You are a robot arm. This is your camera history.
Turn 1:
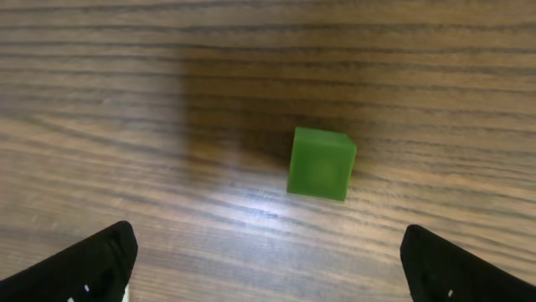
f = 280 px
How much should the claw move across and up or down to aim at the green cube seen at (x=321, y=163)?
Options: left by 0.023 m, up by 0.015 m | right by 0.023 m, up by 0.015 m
right by 0.023 m, up by 0.015 m

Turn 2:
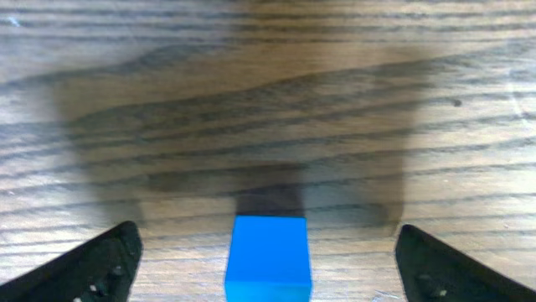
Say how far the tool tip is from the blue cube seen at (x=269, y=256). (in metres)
0.014 m

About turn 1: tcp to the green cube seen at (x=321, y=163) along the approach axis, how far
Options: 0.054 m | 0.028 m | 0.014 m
0.028 m

